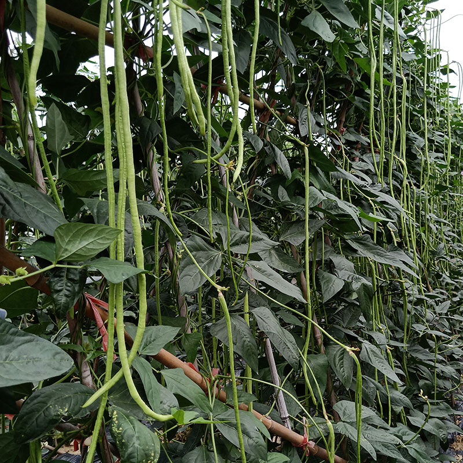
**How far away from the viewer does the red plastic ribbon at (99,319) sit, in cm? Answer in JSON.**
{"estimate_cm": 91.5}

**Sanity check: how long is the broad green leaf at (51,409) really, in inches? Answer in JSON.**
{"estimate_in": 4.4}

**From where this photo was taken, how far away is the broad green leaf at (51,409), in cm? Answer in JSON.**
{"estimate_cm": 83.7}

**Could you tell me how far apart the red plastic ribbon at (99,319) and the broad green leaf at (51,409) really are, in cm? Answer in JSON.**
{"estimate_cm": 13.7}

